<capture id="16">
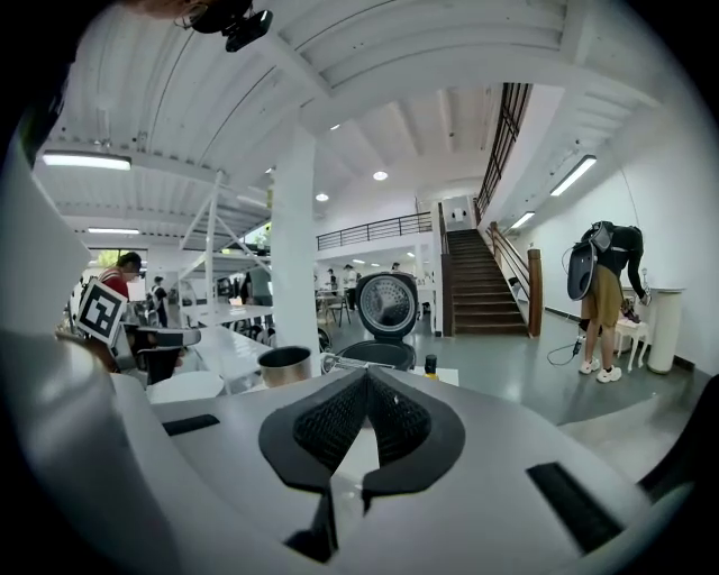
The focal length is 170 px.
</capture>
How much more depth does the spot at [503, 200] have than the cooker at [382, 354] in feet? 6.5 feet
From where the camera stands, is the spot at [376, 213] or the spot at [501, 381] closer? The spot at [501, 381]
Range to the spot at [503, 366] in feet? 4.8 feet
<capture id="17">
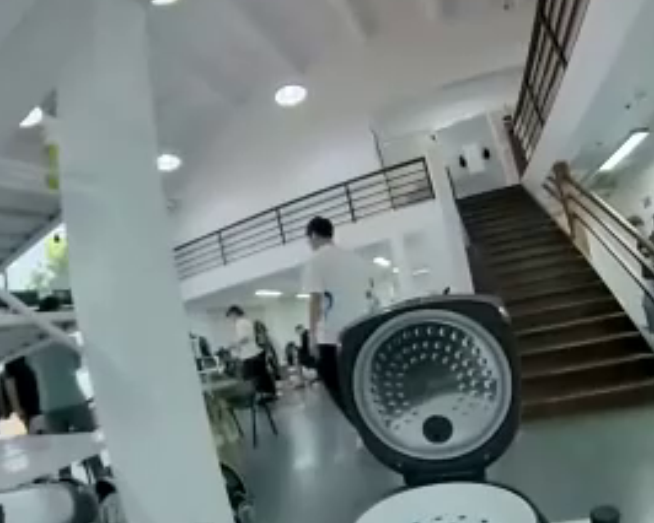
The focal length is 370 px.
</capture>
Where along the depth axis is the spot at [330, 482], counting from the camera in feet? 7.0 feet
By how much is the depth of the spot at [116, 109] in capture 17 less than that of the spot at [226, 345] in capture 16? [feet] 1.1 feet
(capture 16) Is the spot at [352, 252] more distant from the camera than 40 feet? No
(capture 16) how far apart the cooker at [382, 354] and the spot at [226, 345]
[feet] 5.8 feet
